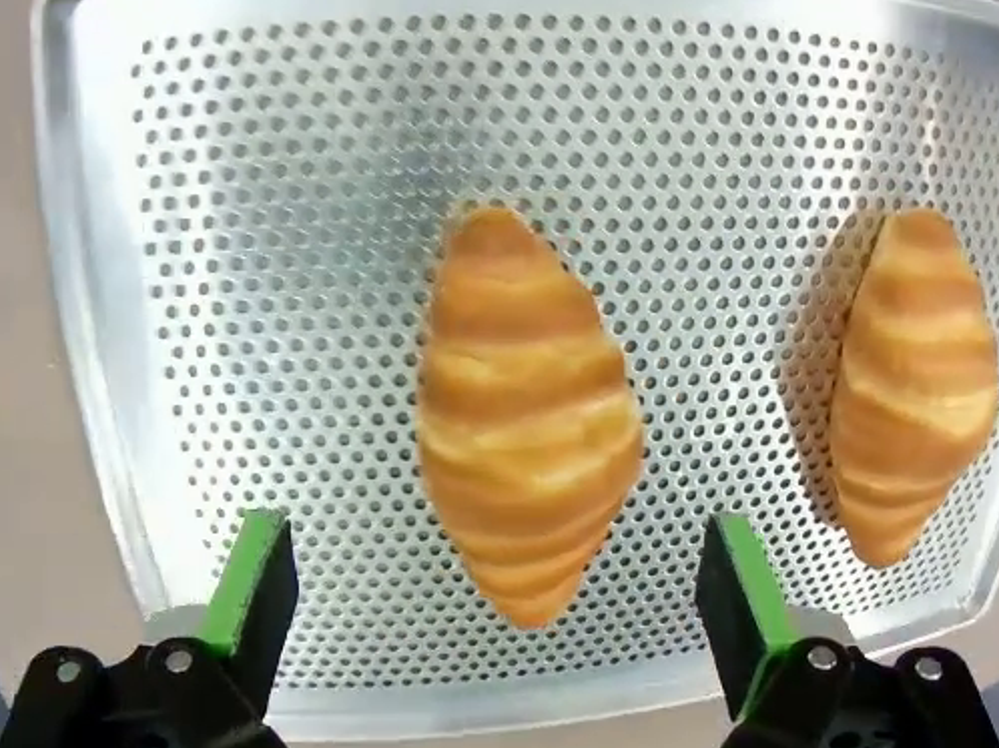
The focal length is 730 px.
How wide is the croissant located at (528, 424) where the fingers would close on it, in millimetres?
About 65 mm.
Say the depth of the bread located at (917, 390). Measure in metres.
Its depth is about 0.210 m.
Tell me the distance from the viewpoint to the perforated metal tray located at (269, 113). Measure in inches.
I'd estimate 7.9 in.
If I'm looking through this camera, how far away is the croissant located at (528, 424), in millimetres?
Somewhere near 194 mm.
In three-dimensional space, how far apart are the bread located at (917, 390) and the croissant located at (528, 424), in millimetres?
roughly 131 mm
